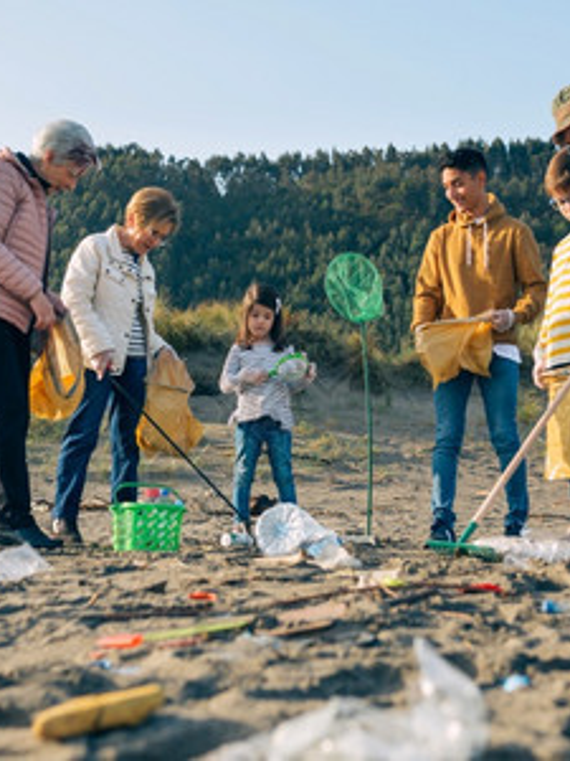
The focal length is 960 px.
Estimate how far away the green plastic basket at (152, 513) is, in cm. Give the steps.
Endpoints: (109, 512), (185, 512)
Actual span ~ 32.0 cm
Span in the image = 185 - 109 = 76 px
Depth = focal length * actual span / span in the image = 960 * 32.0 / 76 = 404.2 cm
